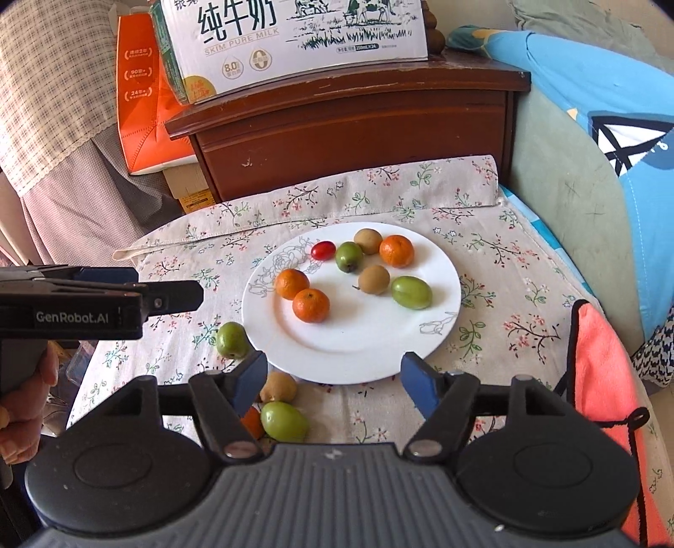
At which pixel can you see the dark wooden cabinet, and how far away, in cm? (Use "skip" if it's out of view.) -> [354, 139], 37.6 cm
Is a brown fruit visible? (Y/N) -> Y.
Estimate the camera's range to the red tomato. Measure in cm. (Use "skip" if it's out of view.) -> 32.5 cm.
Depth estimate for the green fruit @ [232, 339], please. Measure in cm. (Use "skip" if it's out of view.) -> 25.5 cm.
